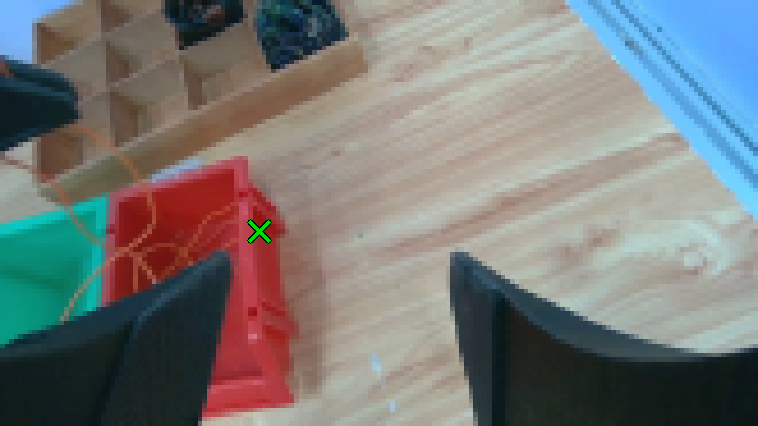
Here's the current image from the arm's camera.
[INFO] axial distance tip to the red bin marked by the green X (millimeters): 117
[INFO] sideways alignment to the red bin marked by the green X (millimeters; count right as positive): -71
